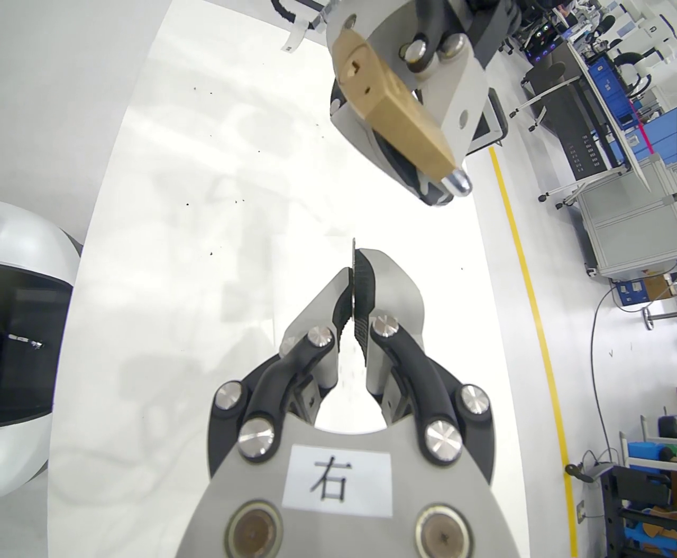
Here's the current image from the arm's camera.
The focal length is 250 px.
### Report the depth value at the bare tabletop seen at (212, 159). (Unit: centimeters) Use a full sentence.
The bare tabletop seen at (212, 159) is at a depth of 32.2 centimetres.

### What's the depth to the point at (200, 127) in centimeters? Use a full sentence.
Measured from the camera, the point at (200, 127) is 32.8 centimetres away.

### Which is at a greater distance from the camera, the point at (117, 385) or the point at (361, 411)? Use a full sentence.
Of the point at (117, 385) and the point at (361, 411), the one farther from the camera is the point at (361, 411).

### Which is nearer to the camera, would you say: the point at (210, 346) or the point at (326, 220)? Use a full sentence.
Of the point at (210, 346) and the point at (326, 220), the one in front from the camera's view is the point at (210, 346).

